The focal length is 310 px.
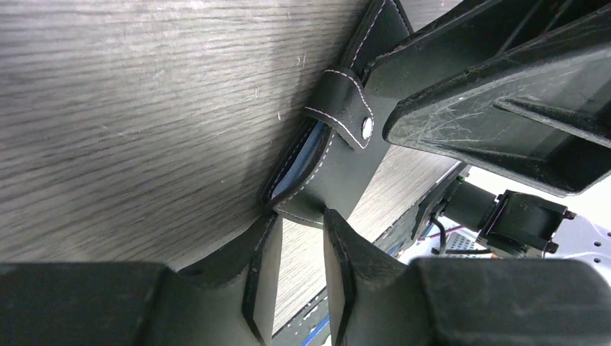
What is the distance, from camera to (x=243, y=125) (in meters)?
0.110

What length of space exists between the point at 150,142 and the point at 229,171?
0.109 ft

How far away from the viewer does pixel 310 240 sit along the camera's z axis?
0.655 ft

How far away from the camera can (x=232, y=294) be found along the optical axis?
0.046m

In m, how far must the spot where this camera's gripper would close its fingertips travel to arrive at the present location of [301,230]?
0.036

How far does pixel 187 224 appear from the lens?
0.366ft

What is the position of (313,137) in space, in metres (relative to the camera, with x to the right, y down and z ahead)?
(0.003, -0.015, 0.132)

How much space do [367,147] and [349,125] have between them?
3.3 cm

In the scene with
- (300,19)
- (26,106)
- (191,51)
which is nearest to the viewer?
(26,106)

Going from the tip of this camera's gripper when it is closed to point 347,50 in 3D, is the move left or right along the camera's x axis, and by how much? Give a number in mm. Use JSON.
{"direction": "right", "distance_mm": 21}

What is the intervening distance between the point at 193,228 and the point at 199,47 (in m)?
0.064

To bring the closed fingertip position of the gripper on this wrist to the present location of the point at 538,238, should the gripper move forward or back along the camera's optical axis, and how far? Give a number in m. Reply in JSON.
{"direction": "forward", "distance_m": 0.225}

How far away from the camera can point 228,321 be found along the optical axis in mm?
55

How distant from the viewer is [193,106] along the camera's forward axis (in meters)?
0.092

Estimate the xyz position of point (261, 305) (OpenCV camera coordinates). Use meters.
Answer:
(-0.011, 0.032, 0.075)

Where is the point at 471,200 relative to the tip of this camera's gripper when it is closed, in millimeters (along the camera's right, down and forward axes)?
(240, 20, 290)

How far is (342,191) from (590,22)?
0.109 metres

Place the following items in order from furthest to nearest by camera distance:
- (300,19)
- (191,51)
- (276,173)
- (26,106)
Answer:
(276,173)
(300,19)
(191,51)
(26,106)

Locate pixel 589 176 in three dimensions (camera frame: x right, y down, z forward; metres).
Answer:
(0.102, 0.001, 0.111)

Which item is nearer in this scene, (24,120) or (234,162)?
(24,120)

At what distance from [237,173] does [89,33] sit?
65 mm

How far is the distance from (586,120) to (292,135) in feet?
0.348

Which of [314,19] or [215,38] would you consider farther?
[314,19]

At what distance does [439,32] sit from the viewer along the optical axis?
113mm

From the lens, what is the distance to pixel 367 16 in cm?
12.6

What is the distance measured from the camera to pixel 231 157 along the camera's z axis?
0.113 metres

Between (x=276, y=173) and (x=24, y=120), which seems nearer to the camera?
(x=24, y=120)
